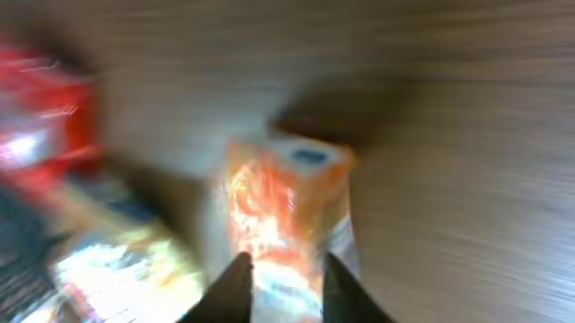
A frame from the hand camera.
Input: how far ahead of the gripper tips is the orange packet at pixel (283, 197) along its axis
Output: 0.4 in
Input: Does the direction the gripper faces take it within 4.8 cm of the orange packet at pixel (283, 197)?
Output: Yes
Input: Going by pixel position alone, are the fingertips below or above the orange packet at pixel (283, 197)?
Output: Below
